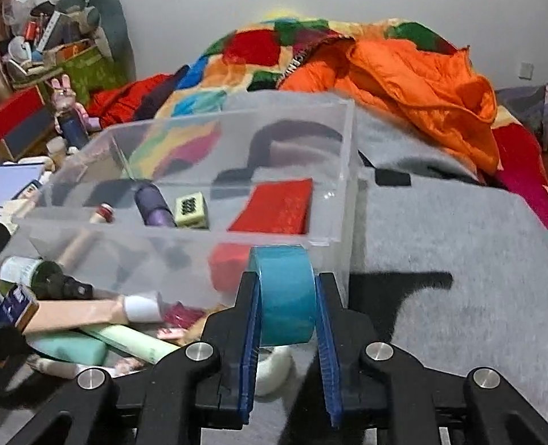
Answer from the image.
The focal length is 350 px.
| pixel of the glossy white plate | Not in view |
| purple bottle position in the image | x=154, y=204 |
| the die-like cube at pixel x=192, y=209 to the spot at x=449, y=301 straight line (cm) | 20.8 |
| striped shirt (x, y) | No striped shirt in this image |
